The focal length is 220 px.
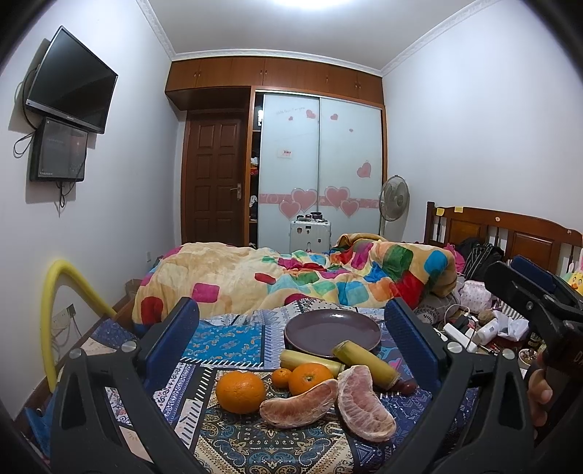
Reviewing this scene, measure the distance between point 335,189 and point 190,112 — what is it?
7.248ft

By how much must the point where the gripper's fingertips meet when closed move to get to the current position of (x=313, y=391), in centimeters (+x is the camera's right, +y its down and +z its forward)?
(2.7, 15.9, 9.8)

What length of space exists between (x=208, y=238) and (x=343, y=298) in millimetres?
2438

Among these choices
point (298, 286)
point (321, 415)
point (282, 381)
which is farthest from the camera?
point (298, 286)

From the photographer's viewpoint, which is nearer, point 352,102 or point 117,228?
point 117,228

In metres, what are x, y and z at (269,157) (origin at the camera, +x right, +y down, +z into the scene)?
(-0.237, -0.798, 2.212)

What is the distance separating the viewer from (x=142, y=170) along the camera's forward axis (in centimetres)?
170.4

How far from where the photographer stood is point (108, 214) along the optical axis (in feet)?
3.946

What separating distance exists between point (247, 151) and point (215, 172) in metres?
0.787

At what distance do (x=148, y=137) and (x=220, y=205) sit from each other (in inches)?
50.75

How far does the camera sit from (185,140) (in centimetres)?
255.0

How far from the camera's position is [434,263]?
0.710 m

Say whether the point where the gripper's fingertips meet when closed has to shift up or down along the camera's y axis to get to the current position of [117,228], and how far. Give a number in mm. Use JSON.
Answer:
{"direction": "up", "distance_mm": 83}

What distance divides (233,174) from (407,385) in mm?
2833

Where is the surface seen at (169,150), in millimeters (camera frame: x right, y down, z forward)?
(-1530, -1050, 2350)

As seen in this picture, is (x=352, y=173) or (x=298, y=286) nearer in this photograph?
(x=298, y=286)

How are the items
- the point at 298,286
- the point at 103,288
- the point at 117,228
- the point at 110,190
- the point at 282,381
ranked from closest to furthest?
the point at 282,381 → the point at 298,286 → the point at 103,288 → the point at 110,190 → the point at 117,228

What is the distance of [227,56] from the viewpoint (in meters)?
1.857

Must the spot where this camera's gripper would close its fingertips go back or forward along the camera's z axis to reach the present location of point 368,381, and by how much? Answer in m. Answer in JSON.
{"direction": "forward", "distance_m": 0.090}

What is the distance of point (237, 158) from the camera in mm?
2703

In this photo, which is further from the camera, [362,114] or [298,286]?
[362,114]

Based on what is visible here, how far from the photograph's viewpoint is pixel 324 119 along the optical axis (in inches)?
86.45

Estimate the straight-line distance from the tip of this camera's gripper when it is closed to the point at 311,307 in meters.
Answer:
0.518

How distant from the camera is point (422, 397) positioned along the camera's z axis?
0.729ft

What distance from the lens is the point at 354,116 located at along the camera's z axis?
2229mm

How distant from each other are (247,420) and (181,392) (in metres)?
0.110

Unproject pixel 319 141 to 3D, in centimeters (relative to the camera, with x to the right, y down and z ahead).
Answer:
(29.1, -99.9, 223.5)
